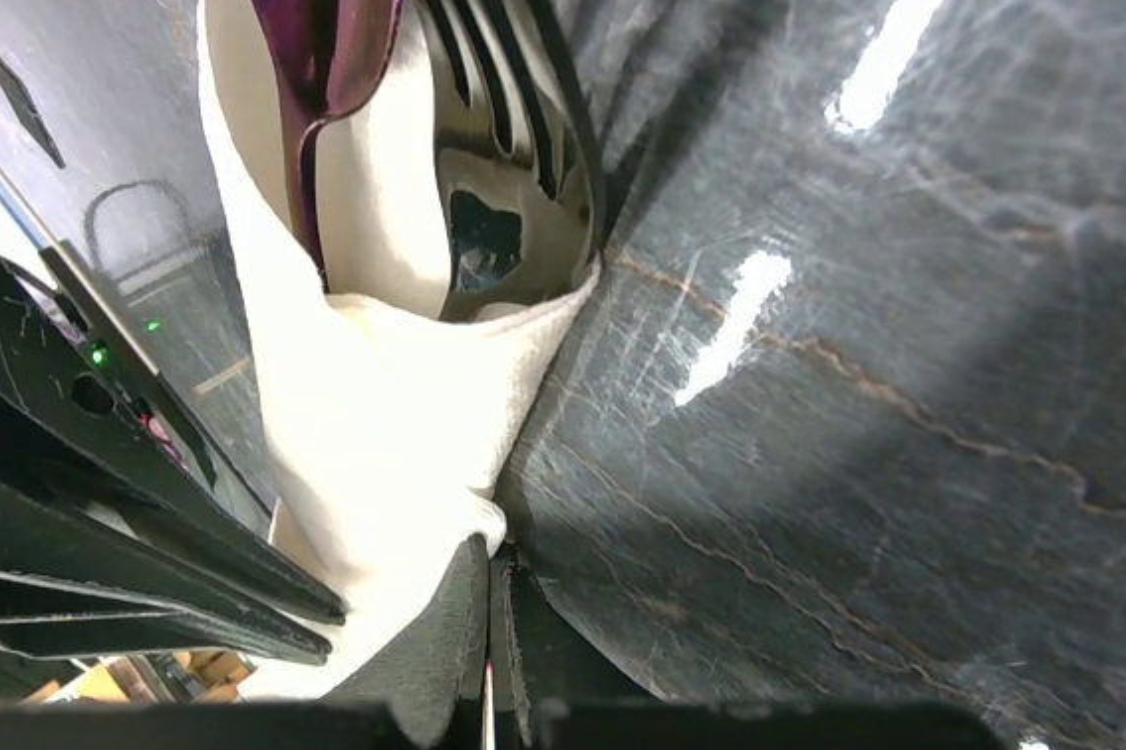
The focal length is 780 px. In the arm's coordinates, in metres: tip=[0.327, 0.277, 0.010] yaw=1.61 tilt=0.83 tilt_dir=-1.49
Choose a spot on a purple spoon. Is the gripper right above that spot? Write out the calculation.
Purple spoon: pixel (328, 24)
Going straight down, the gripper lands at: (509, 549)
Gap right in the picture ≈ -0.018 m
Gap up in the picture ≈ 0.094 m
Picture right, in the arm's axes = (cos(yaw), sin(yaw)) = (cos(1.61), sin(1.61)) = (-0.039, 0.999)
Picture up, in the arm's axes = (-sin(yaw), cos(yaw)) = (-0.999, -0.039)
Move = gap right × picture right + gap up × picture up = -0.018 × (-0.039, 0.999) + 0.094 × (-0.999, -0.039) = (-0.093, -0.022) m
New position = tip + move = (0.327, 0.277) + (-0.093, -0.022) = (0.234, 0.255) m
Distance to move = √((-0.093)² + (-0.022)²) = 0.096 m
Lined up (within 0.02 m)? 0.096 ≥ 0.02, so no
